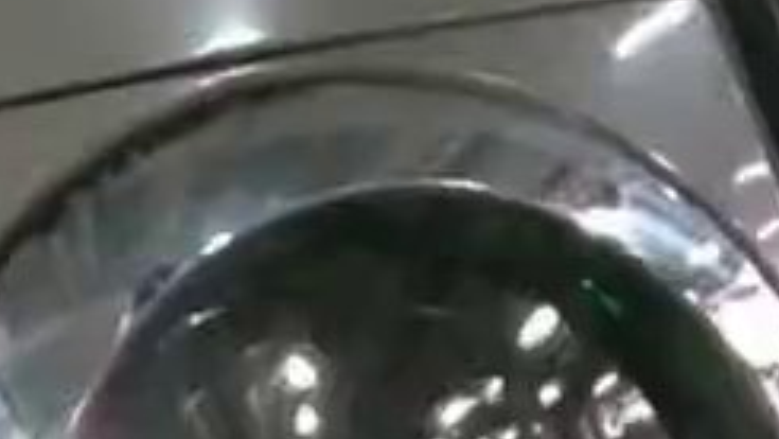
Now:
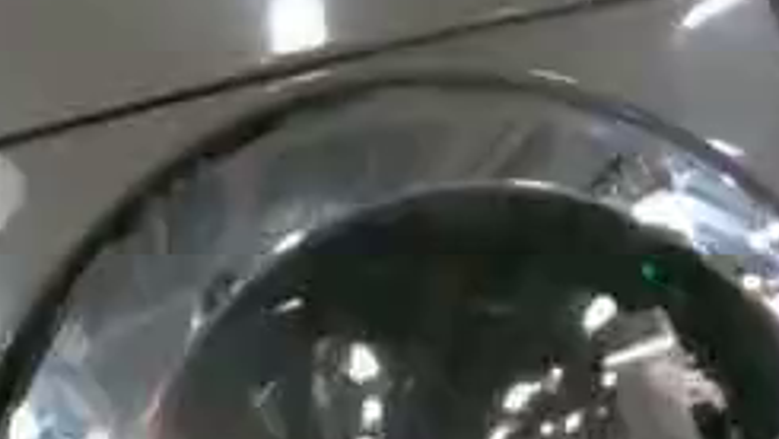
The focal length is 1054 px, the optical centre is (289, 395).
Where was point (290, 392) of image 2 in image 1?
[222, 399]
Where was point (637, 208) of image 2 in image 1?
[583, 217]
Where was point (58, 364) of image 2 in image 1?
out of view
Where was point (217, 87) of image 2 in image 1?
[155, 75]
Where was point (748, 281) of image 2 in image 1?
[691, 295]
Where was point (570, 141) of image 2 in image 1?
[517, 147]
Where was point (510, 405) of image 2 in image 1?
[447, 418]
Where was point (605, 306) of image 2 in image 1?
[546, 316]
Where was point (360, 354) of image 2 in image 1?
[294, 361]
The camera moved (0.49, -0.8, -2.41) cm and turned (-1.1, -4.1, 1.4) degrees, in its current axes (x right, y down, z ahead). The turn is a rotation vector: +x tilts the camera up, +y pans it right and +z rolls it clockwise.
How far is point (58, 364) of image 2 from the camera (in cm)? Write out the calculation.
Same point in image 1: out of view, so can't triangulate
Depth ~ 50.9 cm
